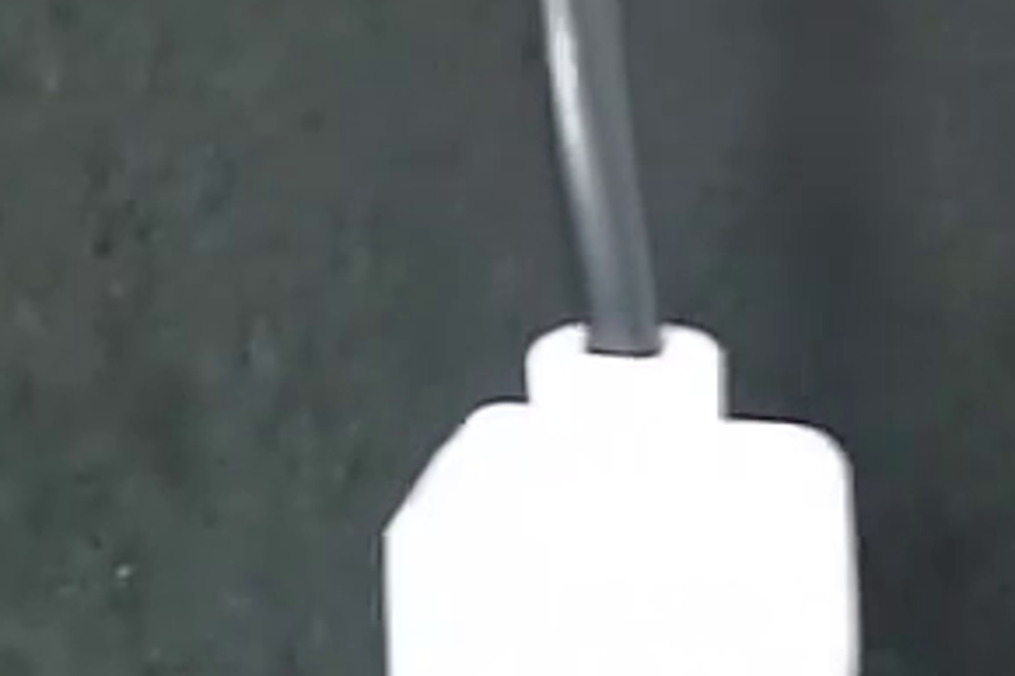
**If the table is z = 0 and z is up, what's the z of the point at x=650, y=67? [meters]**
0.000 metres.

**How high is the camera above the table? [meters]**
0.126 metres.

